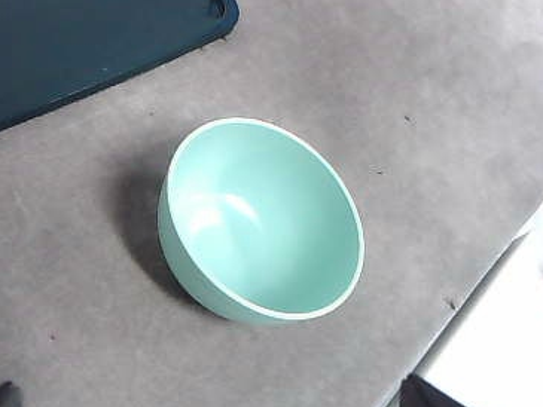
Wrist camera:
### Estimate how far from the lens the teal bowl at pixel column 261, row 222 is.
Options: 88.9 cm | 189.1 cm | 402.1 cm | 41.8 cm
41.8 cm

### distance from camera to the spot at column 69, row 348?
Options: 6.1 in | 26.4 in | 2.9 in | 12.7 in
12.7 in

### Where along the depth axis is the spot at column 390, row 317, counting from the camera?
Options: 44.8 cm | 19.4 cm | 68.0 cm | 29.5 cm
44.8 cm

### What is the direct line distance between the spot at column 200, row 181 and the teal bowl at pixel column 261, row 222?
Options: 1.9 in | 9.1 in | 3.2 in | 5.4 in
1.9 in

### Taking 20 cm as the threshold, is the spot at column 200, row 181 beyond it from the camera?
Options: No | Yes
Yes

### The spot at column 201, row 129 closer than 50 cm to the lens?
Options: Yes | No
Yes

